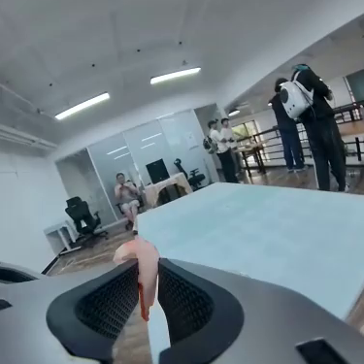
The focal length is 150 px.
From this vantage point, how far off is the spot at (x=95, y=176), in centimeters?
339.4

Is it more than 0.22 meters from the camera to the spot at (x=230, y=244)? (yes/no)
Yes

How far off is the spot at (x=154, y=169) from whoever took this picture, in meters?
3.070

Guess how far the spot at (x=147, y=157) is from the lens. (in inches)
144.6

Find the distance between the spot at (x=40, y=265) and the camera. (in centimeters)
163.7

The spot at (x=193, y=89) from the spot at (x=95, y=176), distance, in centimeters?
364.5

